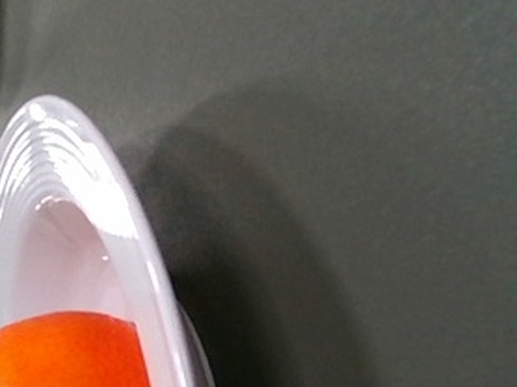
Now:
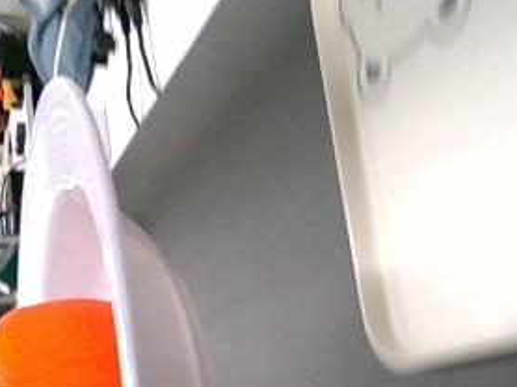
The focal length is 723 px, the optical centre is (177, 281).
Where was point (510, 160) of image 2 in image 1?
out of view
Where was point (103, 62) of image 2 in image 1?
out of view
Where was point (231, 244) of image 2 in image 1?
out of view
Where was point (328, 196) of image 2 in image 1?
out of view
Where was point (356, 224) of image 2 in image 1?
out of view
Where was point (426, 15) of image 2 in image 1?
out of view
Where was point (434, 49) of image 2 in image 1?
out of view
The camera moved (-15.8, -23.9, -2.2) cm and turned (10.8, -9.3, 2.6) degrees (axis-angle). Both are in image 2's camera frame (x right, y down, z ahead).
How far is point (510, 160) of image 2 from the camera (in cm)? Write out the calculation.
In image 1: out of view, so can't triangulate
Estimated depth ~ 32.1 cm
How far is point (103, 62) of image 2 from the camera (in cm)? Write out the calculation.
In image 1: out of view, so can't triangulate
Estimated depth ~ 110.6 cm
